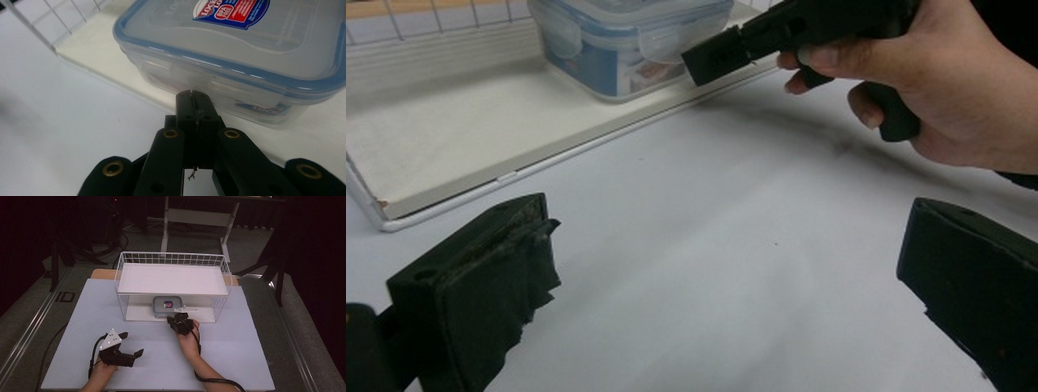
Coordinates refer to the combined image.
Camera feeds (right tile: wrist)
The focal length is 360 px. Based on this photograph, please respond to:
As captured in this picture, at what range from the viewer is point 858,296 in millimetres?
171

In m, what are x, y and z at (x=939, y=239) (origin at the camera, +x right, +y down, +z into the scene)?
(0.056, 0.010, 0.080)

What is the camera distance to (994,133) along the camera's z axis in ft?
0.612

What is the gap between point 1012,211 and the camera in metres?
0.237

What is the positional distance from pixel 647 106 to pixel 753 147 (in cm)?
7.7

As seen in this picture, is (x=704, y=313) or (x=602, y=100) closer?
(x=704, y=313)

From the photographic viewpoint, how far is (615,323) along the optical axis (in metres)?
0.144

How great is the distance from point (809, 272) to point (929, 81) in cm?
11.6

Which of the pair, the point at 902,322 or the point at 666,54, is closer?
the point at 902,322

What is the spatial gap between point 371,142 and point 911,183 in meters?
0.318

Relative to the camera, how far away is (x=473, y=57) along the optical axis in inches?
9.59

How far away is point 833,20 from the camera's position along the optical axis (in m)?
0.177

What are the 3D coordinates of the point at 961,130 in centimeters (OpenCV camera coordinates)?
(14.8, -3.6, 19.2)

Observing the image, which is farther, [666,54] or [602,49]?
[666,54]

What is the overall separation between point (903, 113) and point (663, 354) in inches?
7.64

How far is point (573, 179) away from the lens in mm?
199

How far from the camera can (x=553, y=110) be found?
0.712 ft
